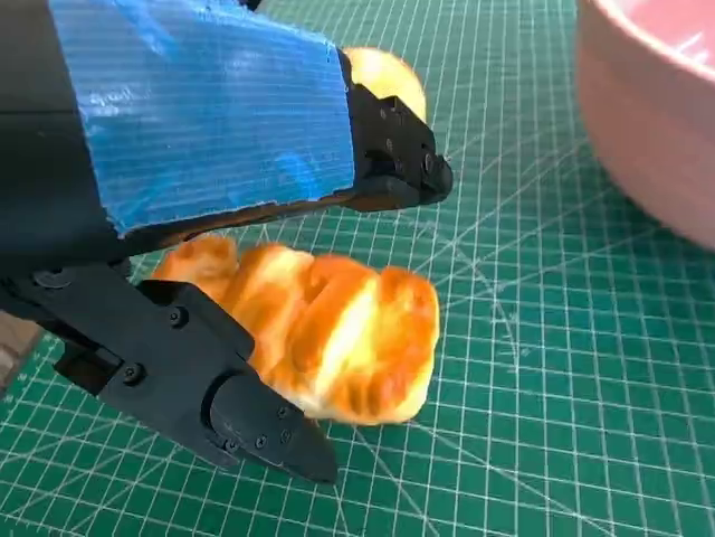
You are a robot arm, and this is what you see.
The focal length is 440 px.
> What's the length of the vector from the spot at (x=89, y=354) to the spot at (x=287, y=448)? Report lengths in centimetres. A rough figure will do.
~5 cm
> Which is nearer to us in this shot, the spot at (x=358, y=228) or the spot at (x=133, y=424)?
the spot at (x=133, y=424)
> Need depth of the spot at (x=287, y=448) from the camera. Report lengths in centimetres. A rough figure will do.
~10 cm
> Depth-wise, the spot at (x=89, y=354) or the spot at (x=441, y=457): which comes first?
the spot at (x=89, y=354)
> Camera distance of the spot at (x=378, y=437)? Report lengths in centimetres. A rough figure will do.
~16 cm
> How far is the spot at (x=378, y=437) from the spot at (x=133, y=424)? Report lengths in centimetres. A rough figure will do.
~10 cm
